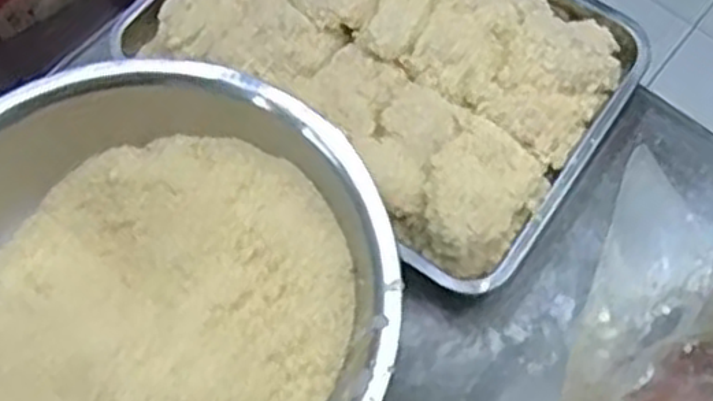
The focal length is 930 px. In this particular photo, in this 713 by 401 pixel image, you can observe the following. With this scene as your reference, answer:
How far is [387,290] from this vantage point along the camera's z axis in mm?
609

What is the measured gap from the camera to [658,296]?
501 mm

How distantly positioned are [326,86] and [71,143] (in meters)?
0.20

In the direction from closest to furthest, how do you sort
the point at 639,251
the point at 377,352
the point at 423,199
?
1. the point at 639,251
2. the point at 377,352
3. the point at 423,199

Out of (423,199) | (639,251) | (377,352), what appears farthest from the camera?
(423,199)

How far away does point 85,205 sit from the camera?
720 mm

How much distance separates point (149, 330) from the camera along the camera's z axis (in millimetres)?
677

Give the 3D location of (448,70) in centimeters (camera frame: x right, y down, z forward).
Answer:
(7.3, -10.3, 73.1)

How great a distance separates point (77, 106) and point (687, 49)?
4.173 feet

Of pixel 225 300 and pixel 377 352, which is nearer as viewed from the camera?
pixel 377 352

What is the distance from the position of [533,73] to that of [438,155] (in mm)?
108

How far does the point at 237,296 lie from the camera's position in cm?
67.9

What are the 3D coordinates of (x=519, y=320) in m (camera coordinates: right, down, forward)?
(0.125, 0.092, 0.715)

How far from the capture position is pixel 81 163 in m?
0.73

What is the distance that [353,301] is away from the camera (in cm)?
66.1

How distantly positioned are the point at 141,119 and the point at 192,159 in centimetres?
5.1

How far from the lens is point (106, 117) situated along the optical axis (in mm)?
712

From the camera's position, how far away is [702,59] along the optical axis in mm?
1653

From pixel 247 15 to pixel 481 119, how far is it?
21.2 centimetres

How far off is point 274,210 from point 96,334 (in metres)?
0.15

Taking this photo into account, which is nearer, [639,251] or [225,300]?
[639,251]

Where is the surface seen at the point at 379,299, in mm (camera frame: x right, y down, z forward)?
(16, 64, 614)

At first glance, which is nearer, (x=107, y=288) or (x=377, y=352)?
(x=377, y=352)
